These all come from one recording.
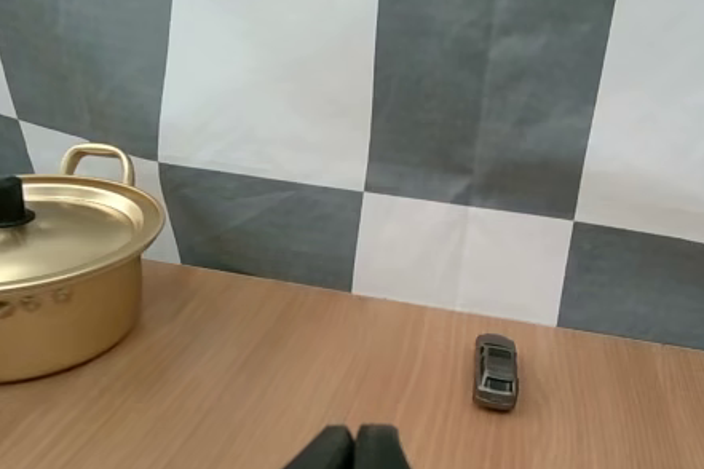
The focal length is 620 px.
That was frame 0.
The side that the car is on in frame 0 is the right.
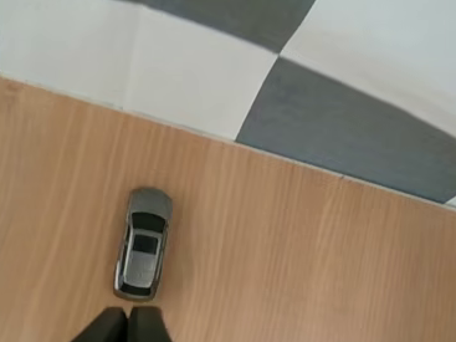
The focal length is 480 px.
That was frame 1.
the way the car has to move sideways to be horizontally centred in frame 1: right.
